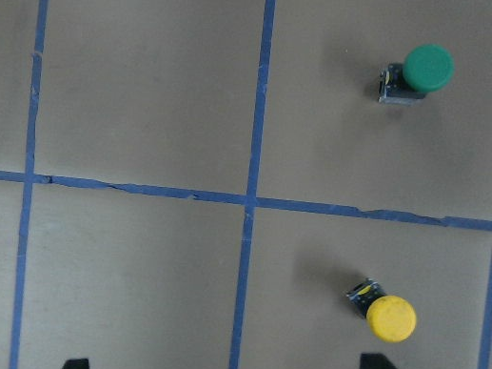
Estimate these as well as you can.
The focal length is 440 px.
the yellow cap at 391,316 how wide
37mm, roughly.
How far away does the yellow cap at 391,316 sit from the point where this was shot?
The yellow cap at 391,316 sits about 361mm away.
